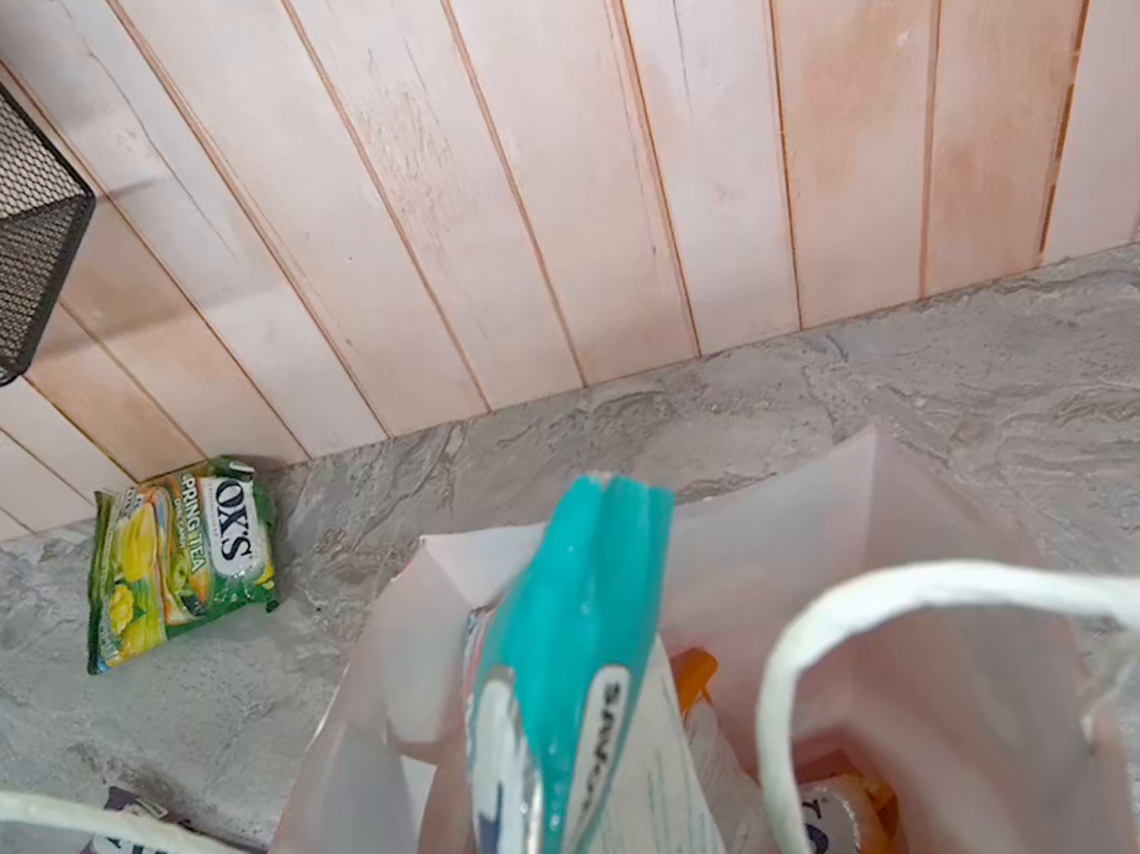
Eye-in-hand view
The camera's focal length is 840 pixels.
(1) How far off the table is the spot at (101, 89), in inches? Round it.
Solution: 11
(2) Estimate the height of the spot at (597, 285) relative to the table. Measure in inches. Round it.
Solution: 3
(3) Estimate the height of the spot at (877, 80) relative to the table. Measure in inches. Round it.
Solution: 6
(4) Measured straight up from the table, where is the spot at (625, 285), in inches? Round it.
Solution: 3
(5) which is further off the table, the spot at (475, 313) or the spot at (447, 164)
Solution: spot at (447, 164)
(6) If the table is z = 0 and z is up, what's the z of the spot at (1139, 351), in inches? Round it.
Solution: 0
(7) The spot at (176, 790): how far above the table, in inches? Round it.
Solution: 0
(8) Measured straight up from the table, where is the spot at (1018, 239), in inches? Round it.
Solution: 1
